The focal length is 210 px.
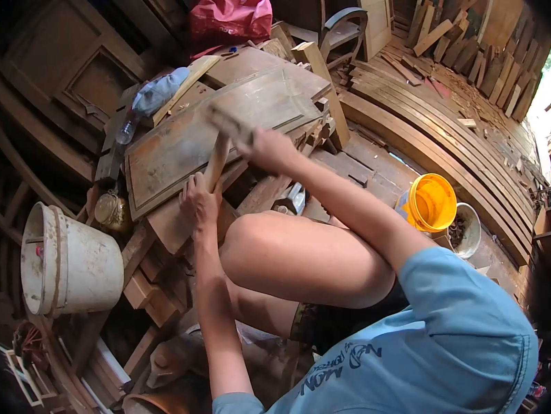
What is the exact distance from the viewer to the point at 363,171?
3.851 ft

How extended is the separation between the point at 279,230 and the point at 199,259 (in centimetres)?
22.8

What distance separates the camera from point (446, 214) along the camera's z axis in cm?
77.9

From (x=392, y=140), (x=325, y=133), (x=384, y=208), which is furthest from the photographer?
(x=392, y=140)

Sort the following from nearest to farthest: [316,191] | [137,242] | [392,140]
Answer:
[316,191] < [137,242] < [392,140]

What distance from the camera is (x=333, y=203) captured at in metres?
0.331

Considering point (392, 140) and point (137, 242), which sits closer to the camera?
point (137, 242)

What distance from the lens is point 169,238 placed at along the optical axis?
0.466 metres

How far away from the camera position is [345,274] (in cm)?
25.8

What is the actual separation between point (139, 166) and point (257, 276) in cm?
50.9

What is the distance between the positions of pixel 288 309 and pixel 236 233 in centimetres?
31.0

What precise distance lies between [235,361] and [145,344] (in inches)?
22.67

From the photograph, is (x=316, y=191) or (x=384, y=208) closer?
(x=384, y=208)

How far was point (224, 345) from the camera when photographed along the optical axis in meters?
0.310

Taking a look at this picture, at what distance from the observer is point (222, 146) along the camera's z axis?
1.534 feet

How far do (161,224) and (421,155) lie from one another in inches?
54.70

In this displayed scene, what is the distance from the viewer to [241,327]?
0.974m

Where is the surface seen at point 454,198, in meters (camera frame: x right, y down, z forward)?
(0.832, -0.044, 0.726)

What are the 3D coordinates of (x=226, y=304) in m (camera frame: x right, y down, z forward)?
(-0.094, 0.187, 0.372)

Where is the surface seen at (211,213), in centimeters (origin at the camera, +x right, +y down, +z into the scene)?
(-13.4, 1.2, 43.5)

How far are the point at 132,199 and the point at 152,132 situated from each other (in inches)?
8.89

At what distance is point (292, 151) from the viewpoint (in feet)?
1.236
